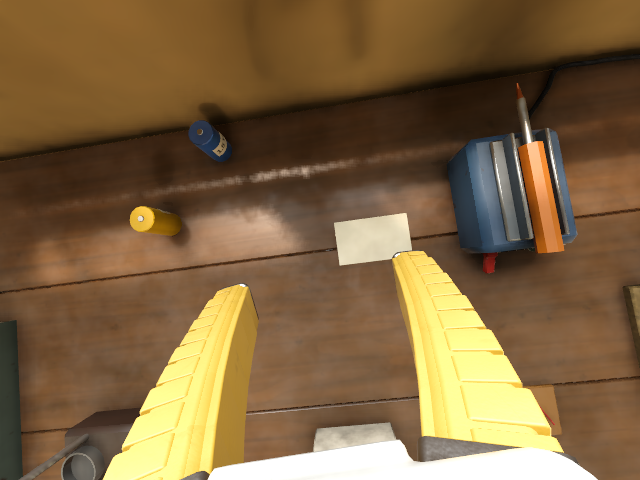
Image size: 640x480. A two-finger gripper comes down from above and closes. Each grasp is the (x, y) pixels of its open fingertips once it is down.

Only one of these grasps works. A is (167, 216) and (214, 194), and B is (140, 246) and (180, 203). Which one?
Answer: B

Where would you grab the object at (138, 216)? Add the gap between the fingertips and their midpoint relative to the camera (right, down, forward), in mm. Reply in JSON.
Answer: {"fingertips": [[153, 241], [162, 202]], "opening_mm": 54, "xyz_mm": [-219, -24, 358]}

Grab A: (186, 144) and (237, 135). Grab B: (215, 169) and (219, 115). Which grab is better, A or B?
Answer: A

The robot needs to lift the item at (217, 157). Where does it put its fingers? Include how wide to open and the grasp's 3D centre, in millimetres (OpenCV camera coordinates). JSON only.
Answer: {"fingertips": [[185, 144], [239, 141]], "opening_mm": 77, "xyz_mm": [-146, -131, 360]}

